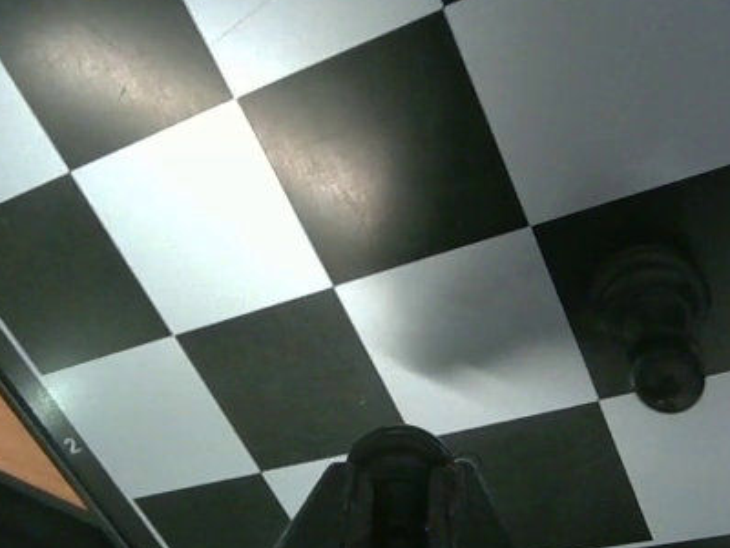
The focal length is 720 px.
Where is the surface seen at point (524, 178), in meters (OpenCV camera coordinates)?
(0.022, -0.013, 0.095)

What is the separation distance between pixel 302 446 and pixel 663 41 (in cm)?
8.8

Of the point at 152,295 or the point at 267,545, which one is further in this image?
the point at 267,545

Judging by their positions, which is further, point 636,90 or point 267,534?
point 267,534

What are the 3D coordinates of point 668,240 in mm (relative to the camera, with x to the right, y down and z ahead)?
(41, -5, 95)

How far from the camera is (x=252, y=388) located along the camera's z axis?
0.411 feet

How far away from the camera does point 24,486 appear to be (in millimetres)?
213

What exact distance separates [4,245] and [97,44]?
0.04 m

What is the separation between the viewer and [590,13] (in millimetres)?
83

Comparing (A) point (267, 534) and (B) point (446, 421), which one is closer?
(B) point (446, 421)

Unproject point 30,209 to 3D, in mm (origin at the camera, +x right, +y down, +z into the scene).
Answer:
(-54, -11, 118)

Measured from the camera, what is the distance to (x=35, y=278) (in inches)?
4.91

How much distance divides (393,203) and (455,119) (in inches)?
0.60

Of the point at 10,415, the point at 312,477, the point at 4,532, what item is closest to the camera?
the point at 312,477

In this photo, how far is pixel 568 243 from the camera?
0.323 feet

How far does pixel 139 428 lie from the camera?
137 mm

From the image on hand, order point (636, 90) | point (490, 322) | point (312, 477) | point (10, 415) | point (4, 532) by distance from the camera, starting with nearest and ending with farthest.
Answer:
1. point (636, 90)
2. point (490, 322)
3. point (312, 477)
4. point (10, 415)
5. point (4, 532)

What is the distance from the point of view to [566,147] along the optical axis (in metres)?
0.09

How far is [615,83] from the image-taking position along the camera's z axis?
87 mm

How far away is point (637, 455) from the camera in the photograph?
0.373ft

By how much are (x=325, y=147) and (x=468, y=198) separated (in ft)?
0.07

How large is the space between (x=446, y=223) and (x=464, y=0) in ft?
0.10

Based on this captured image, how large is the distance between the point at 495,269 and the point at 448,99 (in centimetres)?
2.6
